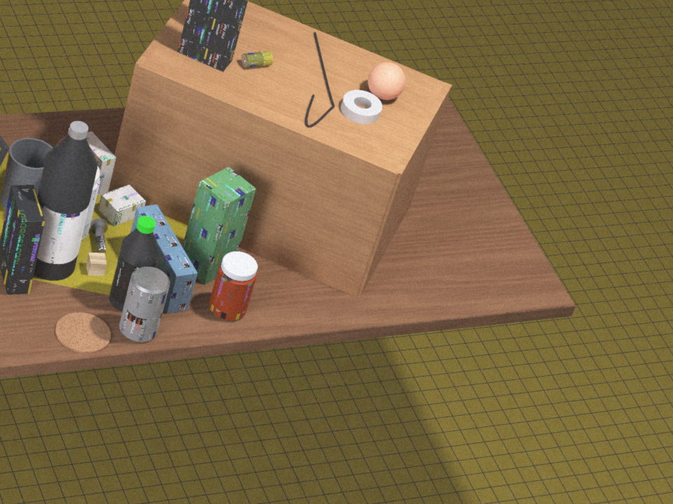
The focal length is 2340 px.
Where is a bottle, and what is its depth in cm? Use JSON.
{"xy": [134, 258], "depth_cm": 392.7}
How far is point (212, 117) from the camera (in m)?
4.051
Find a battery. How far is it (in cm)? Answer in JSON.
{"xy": [256, 59], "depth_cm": 409.7}
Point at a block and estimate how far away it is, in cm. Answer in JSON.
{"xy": [96, 264], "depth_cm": 403.9}
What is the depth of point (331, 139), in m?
4.016
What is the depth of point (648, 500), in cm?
518.9
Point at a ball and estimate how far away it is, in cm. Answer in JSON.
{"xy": [386, 80], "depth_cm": 408.8}
